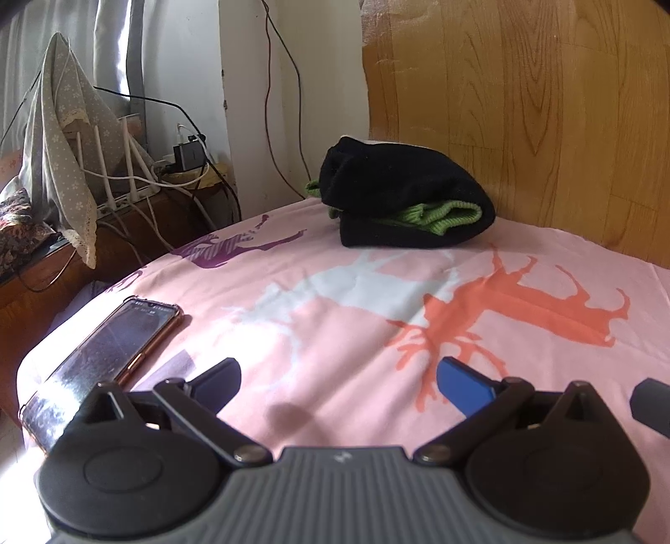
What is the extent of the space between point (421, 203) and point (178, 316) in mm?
255

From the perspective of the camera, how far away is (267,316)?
22.8cm

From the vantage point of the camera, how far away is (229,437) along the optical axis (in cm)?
6.5

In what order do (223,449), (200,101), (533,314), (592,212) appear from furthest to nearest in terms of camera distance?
(200,101) > (592,212) > (533,314) > (223,449)

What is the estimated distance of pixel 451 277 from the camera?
25.8cm

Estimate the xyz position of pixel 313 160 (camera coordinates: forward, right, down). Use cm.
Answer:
(59.7, -5.8, -25.9)

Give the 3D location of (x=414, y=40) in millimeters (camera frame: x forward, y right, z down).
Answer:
(367, 114, -387)

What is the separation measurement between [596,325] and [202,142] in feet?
1.96

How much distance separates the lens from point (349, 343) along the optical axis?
19.9 cm

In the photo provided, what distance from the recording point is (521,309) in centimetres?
21.3

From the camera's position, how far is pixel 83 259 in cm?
35.4

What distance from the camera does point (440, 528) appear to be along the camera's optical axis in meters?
0.04

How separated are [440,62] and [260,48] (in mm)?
346

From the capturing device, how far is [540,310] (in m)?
0.21

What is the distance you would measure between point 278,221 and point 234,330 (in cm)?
19.9

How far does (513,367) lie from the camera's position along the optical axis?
167mm

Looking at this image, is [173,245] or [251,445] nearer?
[251,445]

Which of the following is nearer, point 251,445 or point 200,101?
point 251,445

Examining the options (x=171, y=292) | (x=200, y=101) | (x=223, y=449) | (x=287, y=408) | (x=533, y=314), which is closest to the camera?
(x=223, y=449)

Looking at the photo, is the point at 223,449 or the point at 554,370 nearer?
the point at 223,449

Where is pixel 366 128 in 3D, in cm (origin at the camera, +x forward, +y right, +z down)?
(50.7, 4.3, -28.4)

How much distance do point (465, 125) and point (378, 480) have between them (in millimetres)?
487

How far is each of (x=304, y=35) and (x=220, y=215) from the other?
40.3 centimetres
